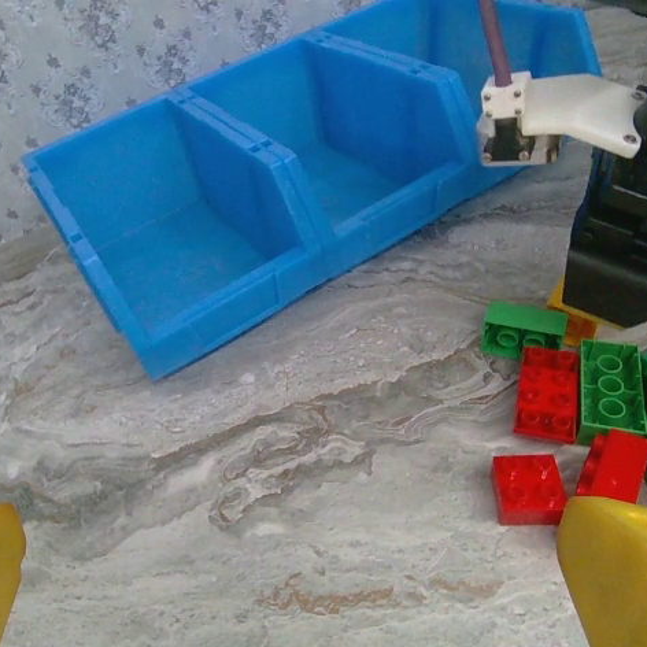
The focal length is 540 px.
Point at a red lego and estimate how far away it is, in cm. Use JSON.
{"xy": [527, 480], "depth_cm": 28.2}
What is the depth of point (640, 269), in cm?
25.9
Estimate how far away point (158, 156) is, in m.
0.524
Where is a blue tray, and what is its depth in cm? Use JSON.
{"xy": [213, 202], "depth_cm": 54.0}
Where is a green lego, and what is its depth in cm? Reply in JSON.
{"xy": [514, 328], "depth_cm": 33.8}
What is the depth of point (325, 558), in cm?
29.4
